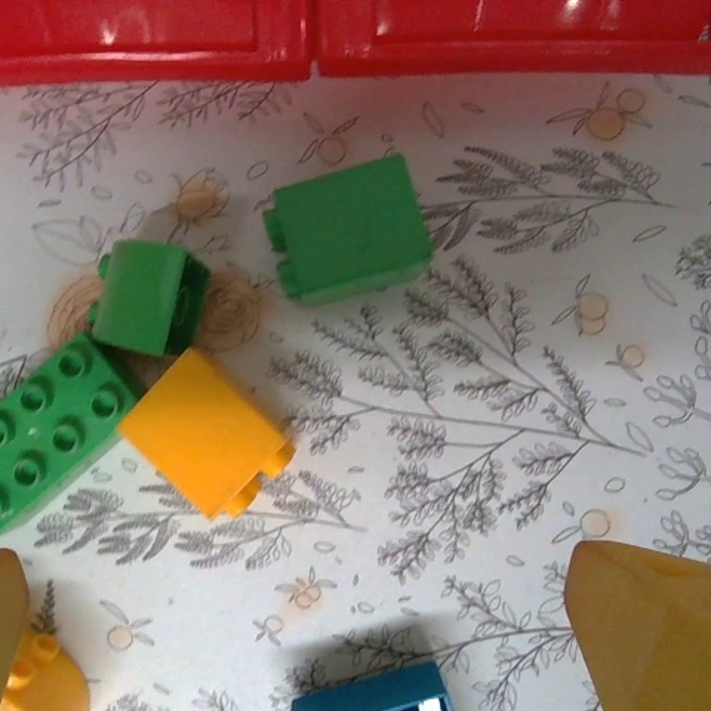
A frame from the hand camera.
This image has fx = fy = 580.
Prompt: In a list sorted by decreasing x-coordinate, would an object exactly at the image centre come after or before the yellow brick at (205, 430)?
(a) before (b) after
Response: (a) before

Prompt: To wedge a folded napkin into the gap between the yellow brick at (205, 430) and the long green brick at (42, 430), which side of the long green brick at (42, 430) should it go against, from the camera's view: right or left?
(a) left (b) right
Response: (b) right

